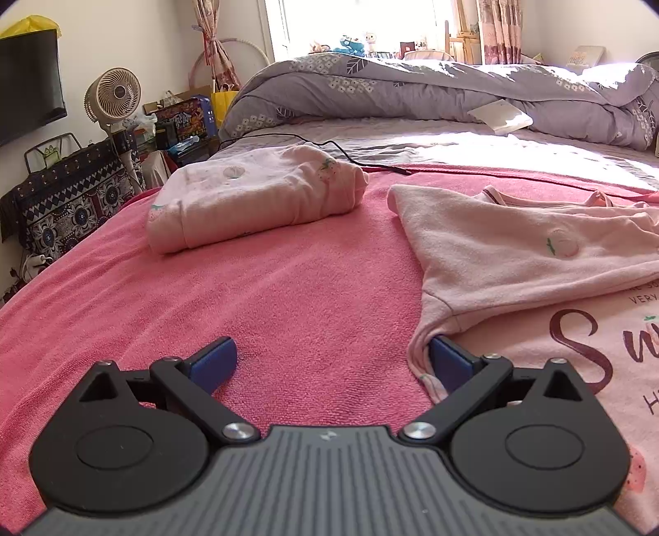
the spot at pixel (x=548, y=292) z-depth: 0.14m
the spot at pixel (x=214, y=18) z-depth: 1.68m
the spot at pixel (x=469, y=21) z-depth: 1.57m
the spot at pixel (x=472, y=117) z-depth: 0.76m
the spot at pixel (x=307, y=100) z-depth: 0.86m
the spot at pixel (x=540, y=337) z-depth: 0.13m
